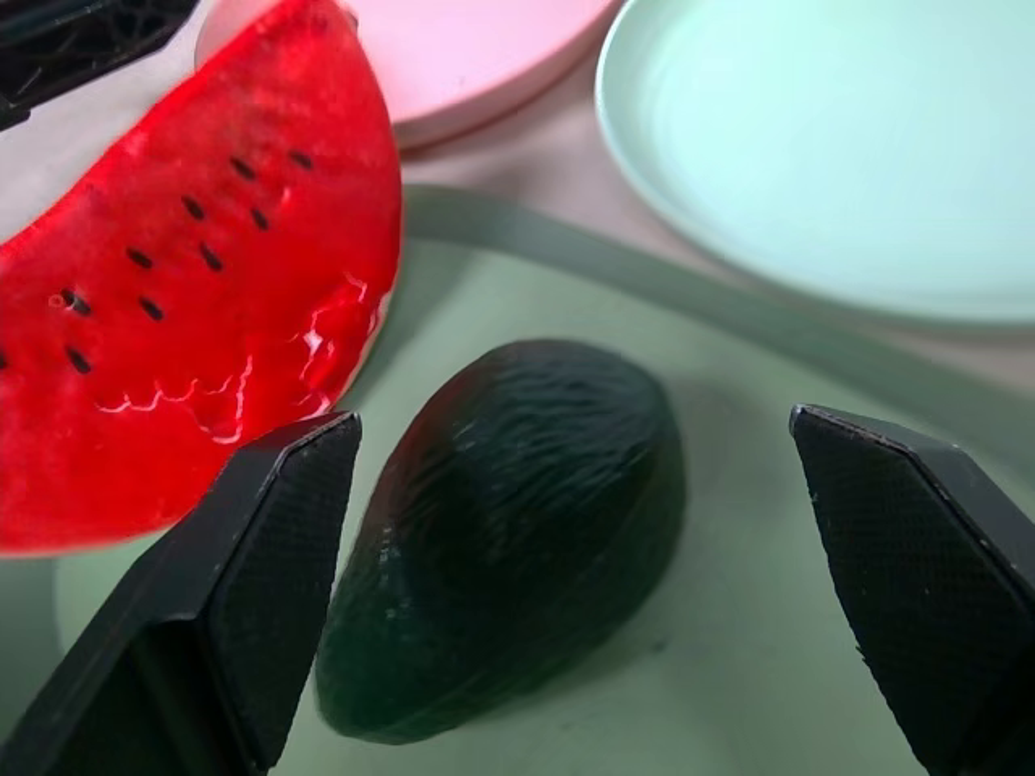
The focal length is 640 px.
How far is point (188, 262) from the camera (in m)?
0.140
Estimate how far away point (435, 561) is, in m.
0.104
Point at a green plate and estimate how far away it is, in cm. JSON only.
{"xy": [696, 702], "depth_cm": 11.1}
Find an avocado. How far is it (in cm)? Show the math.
Location: (523, 521)
Edge pixels: (444, 731), (589, 347)
Span in pixels = sqrt((589 - 444)**2 + (731 - 347)**2) = 410 px
Real span ~ 7.3 cm
Distance from the camera = focal length * real span / span in pixels = 640 * 7.3 / 410 = 11.4 cm
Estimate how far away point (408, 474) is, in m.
0.116
